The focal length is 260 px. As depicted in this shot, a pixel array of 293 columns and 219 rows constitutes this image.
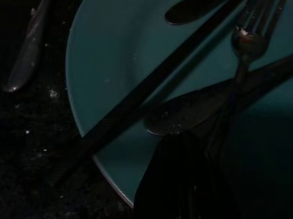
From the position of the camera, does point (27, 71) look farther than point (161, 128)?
Yes

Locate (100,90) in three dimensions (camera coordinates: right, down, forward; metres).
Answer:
(-0.024, -0.010, 0.131)

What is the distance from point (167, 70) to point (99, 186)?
6.2 cm

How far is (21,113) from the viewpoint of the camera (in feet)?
0.472

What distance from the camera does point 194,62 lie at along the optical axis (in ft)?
0.423

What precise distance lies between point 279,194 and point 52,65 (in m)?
0.140

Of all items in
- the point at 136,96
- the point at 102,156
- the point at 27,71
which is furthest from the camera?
the point at 27,71

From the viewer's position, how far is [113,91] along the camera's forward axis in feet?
0.434

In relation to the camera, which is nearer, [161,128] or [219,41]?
[161,128]

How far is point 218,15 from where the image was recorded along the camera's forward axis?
0.163m

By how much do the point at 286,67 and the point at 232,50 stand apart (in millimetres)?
30

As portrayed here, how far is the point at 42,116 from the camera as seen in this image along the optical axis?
143 mm

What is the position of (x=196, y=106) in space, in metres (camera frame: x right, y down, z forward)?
(0.022, -0.001, 0.114)

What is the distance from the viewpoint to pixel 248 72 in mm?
124

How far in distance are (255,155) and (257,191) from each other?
16 mm

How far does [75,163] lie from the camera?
0.353ft

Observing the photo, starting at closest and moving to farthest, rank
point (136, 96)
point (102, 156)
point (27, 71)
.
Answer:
point (102, 156), point (136, 96), point (27, 71)

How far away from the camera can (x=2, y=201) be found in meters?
0.124

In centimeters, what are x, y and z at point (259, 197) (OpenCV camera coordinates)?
(4.5, 3.5, 9.9)

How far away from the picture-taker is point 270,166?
0.107 meters

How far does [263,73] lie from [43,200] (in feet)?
0.403

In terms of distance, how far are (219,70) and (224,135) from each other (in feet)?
0.123

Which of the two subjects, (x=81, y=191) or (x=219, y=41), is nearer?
(x=81, y=191)
